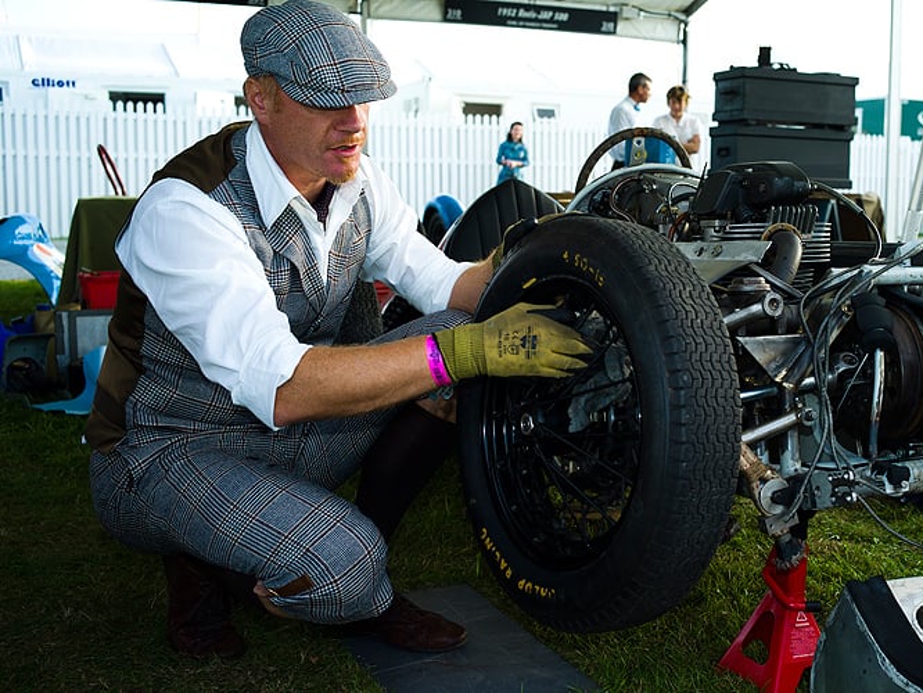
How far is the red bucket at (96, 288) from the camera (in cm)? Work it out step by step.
Endpoints: (78, 285), (119, 285)
Real size: about 19.5 cm
Size in pixels = 119 - 78 = 41 px
Focal length: about 1090 px
Distance from the camera = focal length * real size / size in pixels = 1090 * 19.5 / 41 = 518.4 cm
